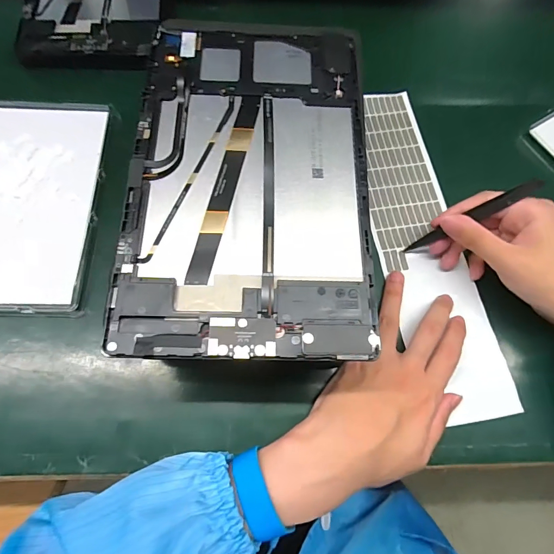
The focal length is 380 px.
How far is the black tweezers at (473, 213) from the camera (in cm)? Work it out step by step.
Edges: (402, 252), (543, 182)
Real size parallel to the image plane ~ 13.1 cm
Apparent size = sqrt((543 - 402)**2 + (252 - 182)**2) = 157 px
Depth = focal length * real size / apparent size = 380 * 13.1 / 157 = 31.7 cm
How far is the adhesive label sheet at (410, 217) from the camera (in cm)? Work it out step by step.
Edges: (363, 96), (484, 419)
Real size parallel to the image plane ~ 32.3 cm
Apparent size = sqrt((484 - 363)**2 + (419 - 96)**2) = 345 px
Depth = focal length * real size / apparent size = 380 * 32.3 / 345 = 35.6 cm
